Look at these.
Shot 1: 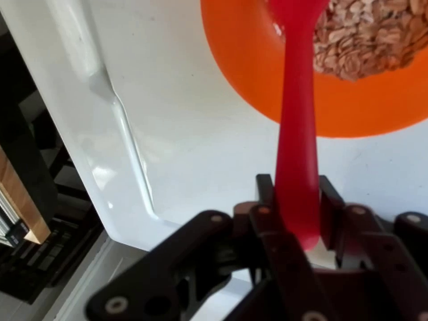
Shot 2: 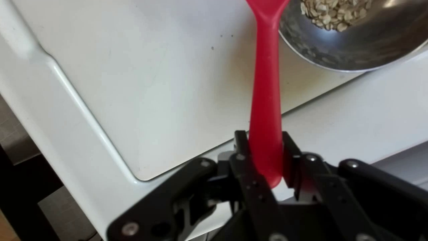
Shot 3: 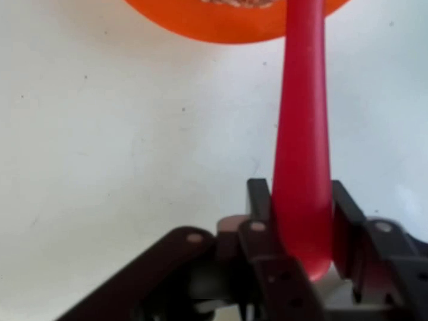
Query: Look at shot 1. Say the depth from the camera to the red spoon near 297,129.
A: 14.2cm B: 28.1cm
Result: A: 14.2cm
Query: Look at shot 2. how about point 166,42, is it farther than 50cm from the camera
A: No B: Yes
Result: A: No
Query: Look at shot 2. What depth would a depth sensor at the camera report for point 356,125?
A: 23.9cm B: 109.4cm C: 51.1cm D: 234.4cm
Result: A: 23.9cm
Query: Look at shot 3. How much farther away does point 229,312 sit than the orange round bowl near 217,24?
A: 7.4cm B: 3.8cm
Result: A: 7.4cm
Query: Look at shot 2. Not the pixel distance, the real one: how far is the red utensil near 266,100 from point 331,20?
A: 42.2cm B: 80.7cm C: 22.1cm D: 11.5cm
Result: D: 11.5cm
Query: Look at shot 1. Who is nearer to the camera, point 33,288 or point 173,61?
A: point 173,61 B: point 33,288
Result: A: point 173,61
